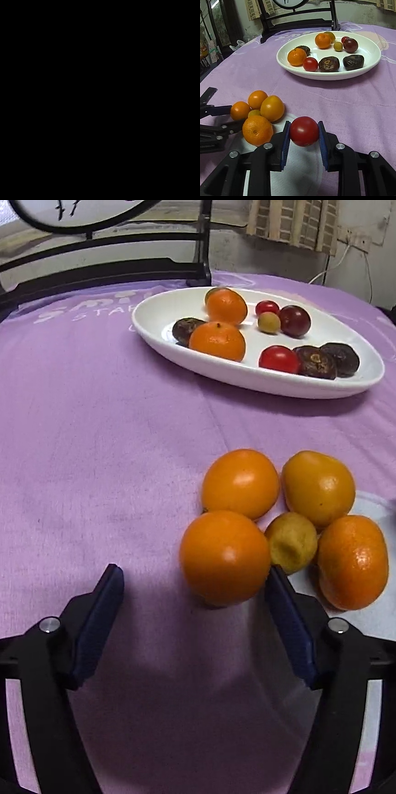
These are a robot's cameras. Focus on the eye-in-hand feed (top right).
distance from the purple cloth near (x=379, y=110) to point (x=310, y=98) is roughly 5in
As for point (x=264, y=127) and point (x=291, y=135), the farther away is point (x=264, y=127).
Checking the purple cloth near (x=379, y=110) against point (x=310, y=98), the farther from the camera turns out to be point (x=310, y=98).
Measured from the camera, point (x=370, y=16) is 26in away.
